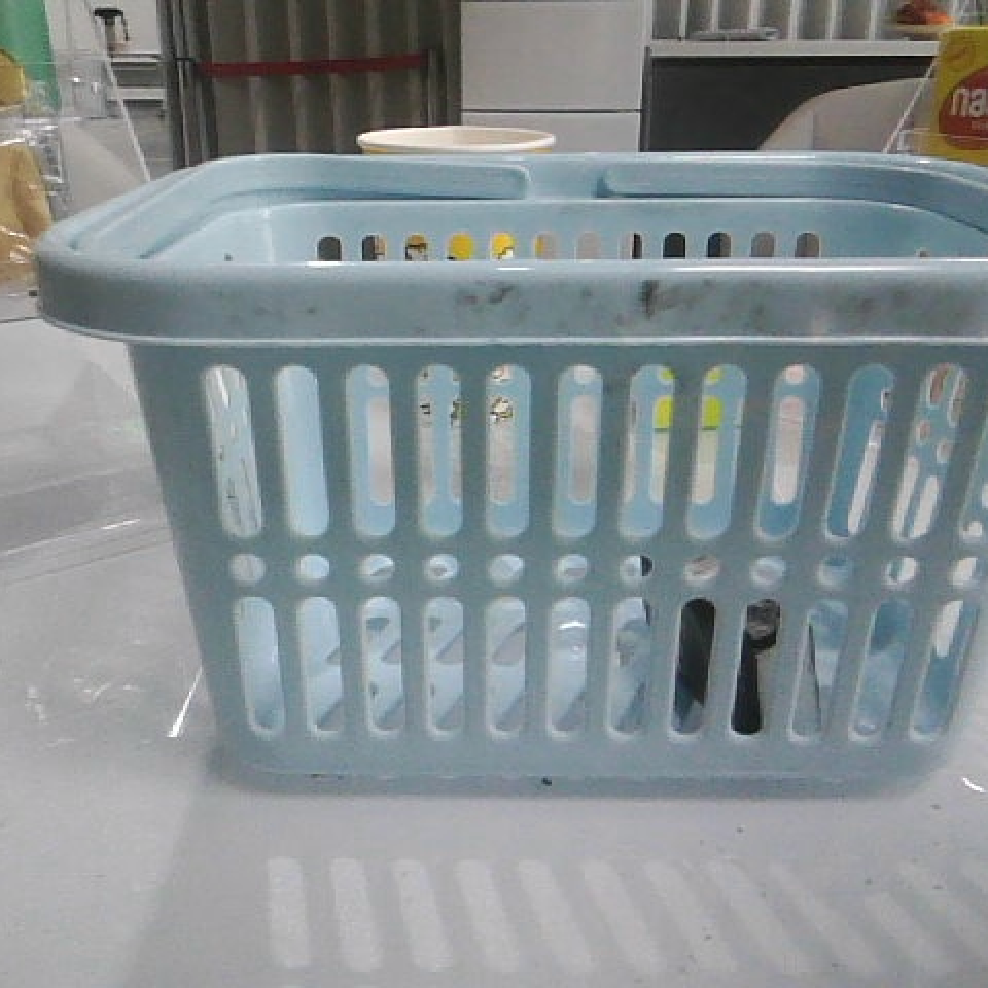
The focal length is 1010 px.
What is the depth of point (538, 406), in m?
0.273
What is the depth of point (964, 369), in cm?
26.7
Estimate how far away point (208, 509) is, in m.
0.291
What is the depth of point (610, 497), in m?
0.284
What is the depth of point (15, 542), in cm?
50.8
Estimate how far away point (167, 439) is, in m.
0.286
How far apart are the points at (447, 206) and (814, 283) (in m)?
0.240
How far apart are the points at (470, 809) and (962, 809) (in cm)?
16.2
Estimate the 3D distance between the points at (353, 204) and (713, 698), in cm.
26.5
